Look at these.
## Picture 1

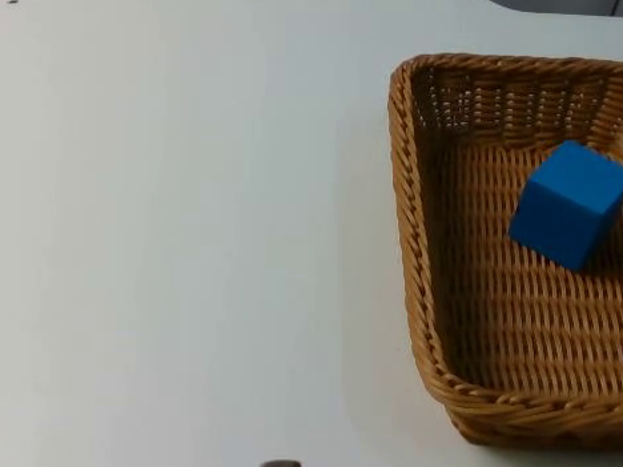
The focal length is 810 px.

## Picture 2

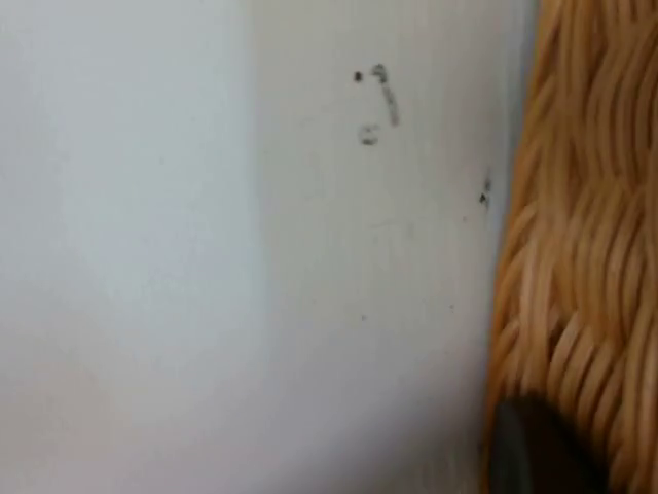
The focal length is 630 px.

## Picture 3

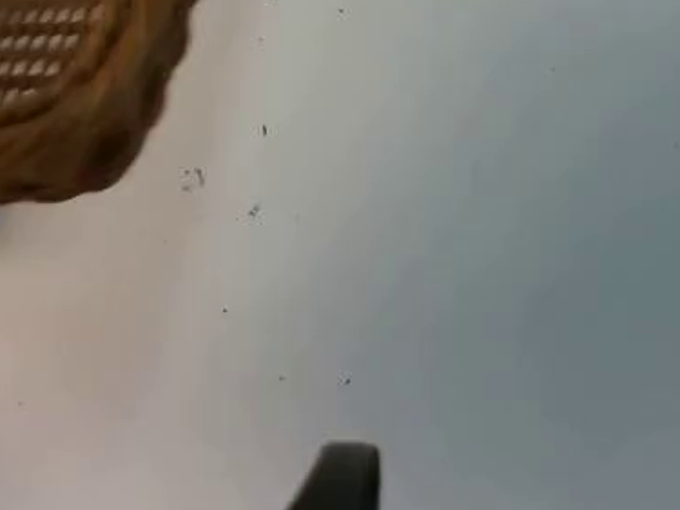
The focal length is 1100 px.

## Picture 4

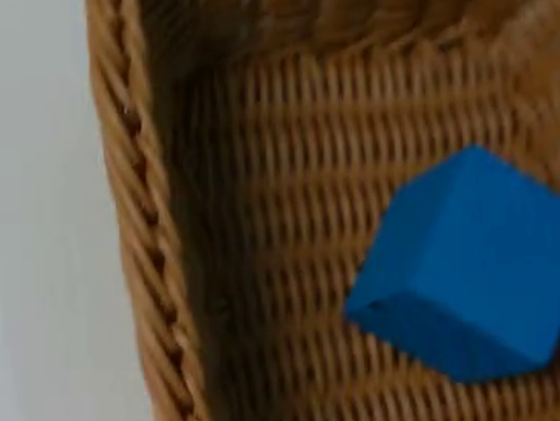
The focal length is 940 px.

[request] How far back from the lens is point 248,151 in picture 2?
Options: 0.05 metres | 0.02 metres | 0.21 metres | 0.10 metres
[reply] 0.10 metres
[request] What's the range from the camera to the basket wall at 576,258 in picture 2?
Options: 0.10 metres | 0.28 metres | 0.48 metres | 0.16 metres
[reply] 0.10 metres
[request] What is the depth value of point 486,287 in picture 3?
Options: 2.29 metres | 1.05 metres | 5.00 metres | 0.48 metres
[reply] 0.48 metres
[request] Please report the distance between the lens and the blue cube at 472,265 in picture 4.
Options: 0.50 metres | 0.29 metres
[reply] 0.29 metres
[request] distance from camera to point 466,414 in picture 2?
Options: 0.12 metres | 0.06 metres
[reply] 0.12 metres
